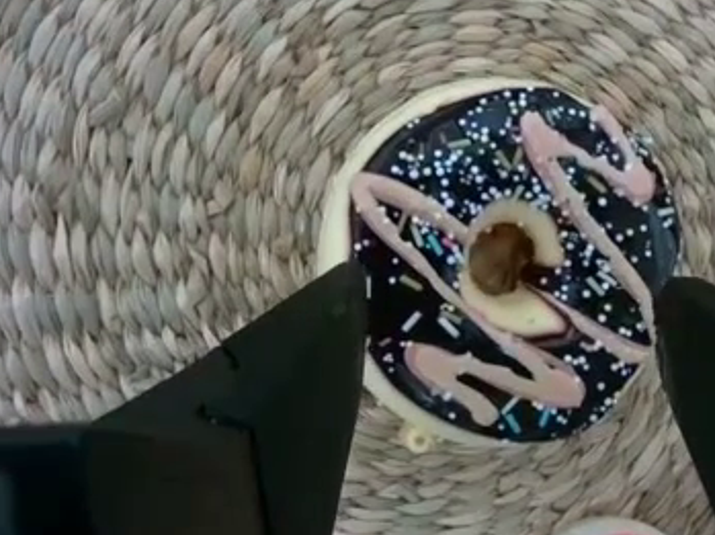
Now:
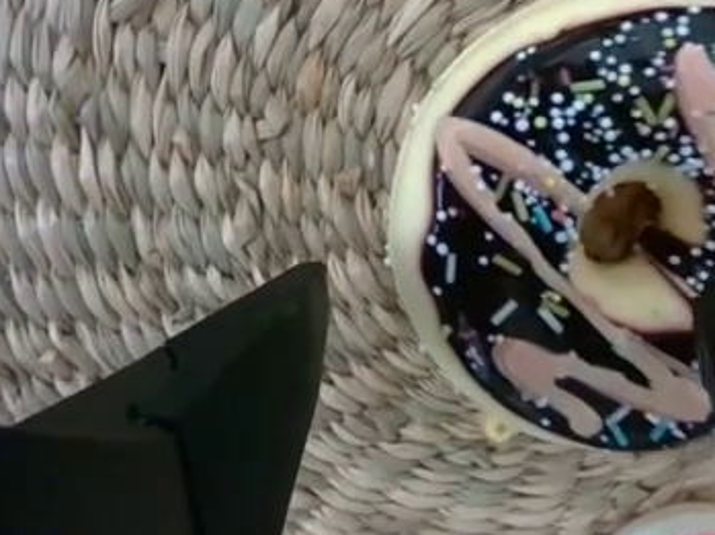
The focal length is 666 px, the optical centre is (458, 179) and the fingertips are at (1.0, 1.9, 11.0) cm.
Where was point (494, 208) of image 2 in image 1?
[397, 238]
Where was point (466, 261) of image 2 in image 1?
[378, 282]
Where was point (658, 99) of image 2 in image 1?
[511, 150]
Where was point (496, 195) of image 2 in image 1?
[398, 228]
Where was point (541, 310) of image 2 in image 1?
[440, 319]
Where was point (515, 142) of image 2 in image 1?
[410, 187]
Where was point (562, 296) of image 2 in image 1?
[455, 307]
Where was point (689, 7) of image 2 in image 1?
[527, 87]
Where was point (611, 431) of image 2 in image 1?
[506, 419]
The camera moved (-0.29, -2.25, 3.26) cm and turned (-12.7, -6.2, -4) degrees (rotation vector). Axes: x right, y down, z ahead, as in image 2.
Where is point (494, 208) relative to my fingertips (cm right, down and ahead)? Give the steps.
Same point in image 1: (397, 238)
Lens distortion: small
Corrected for the turn = (397, 238) rotated by (12.7, 6.2, 4) degrees = (471, 88)
Disparity in y = 88 - 208 = -120 px
Pixels from centre = 88 - 179 = -91 px
Depth = (focal length · move down - pixels from centre · move ahead) / disparity = (666 · (-2.25) - (-91) · 3.26) / (-120) = (-1498.5 - (-296.66)) / (-120) = -1201.84 / (-120) = 10.0 cm
Right of the camera = (x - centre x) · depth / focal length = (494 - 458) · 10.0 / 666 = 0.5 cm
Down from the camera = (y - centre y) · depth / focal length = (208 - 179) · 10.0 / 666 = 0.4 cm
Offset = (right, down, depth) - fingertips = (0.5, 0.4, 10.0) - (1.0, 1.9, 11.0) = (-0.5, -1.5, -1.0) cm
Would closing now pinch that exact spot? maybe
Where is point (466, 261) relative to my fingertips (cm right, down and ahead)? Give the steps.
Same point in image 1: (378, 282)
Lens distortion: small
Corrected for the turn = (378, 282) rotated by (12.7, 6.2, 4) degrees = (449, 130)
Disparity in y = 130 - 261 = -131 px
Pixels from centre = 130 - 179 = -49 px
Depth = (focal length · move down - pixels from centre · move ahead) / disparity = (666 · (-2.25) - (-49) · 3.26) / (-131) = (-1498.5 - (-159.74)) / (-131) = -1338.76 / (-131) = 10.2 cm
Right of the camera = (x - centre x) · depth / focal length = (466 - 458) · 10.2 / 666 = 0.1 cm
Down from the camera = (y - centre y) · depth / focal length = (261 - 179) · 10.2 / 666 = 1.3 cm
Offset = (right, down, depth) - fingertips = (0.1, 1.3, 10.2) - (1.0, 1.9, 11.0) = (-0.9, -0.6, -0.8) cm
Would closing now pinch that exact spot? yes
